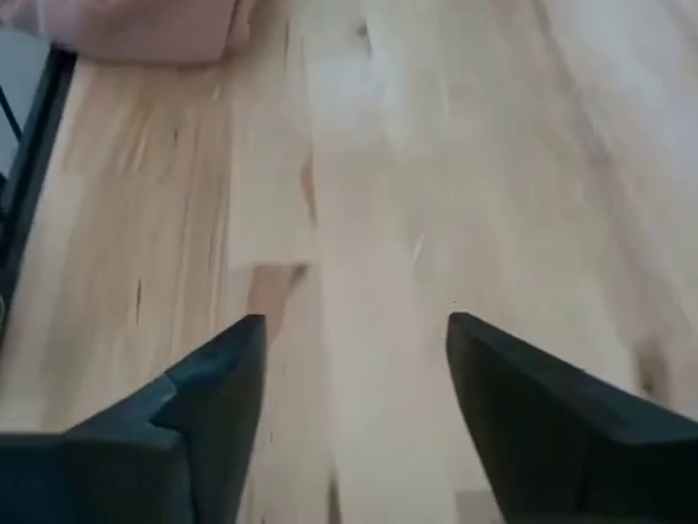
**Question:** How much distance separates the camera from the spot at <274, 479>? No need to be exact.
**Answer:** approx. 0.18 metres

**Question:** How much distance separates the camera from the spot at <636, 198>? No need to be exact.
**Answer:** approx. 0.26 metres

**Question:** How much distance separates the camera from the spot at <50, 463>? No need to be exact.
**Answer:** approx. 0.03 metres

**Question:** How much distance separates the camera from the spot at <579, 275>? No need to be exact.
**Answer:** approx. 0.23 metres

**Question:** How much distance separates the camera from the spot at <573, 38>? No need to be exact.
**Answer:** approx. 0.33 metres

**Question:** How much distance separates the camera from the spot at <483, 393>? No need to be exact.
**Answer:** approx. 0.09 metres

